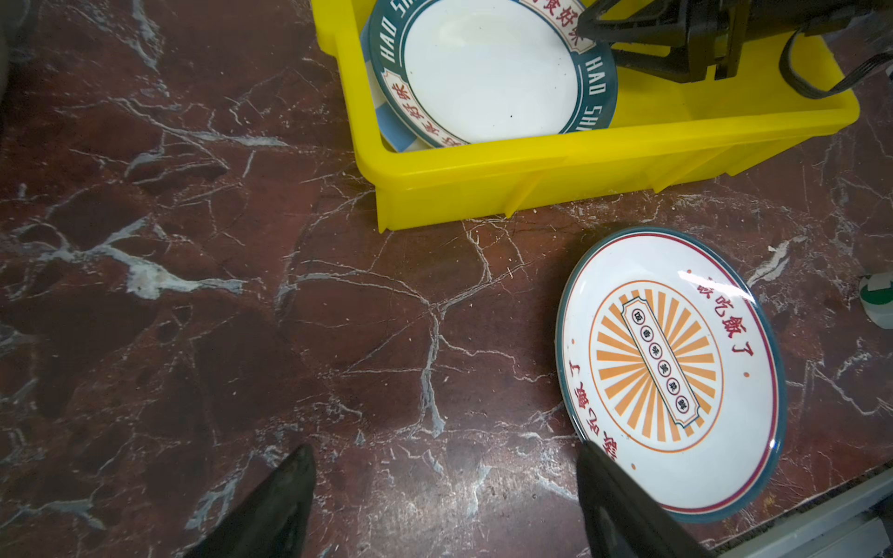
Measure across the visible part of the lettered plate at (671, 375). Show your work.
Real size ≈ 20.1 cm
Opposite edges: (569, 278), (778, 456)
Apparent size = √((778 − 569)² + (456 − 278)²) = 275 px
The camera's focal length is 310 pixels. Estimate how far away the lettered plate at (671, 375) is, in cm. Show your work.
Depth = focal length × real size ÷ apparent size = 310 × 20.1 ÷ 275 = 22.7 cm
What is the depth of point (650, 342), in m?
0.253
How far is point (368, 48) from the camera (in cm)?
23.2
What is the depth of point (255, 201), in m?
0.223
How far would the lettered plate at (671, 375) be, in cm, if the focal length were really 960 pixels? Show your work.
Depth = focal length × real size ÷ apparent size = 960 × 20.1 ÷ 275 = 70.2 cm
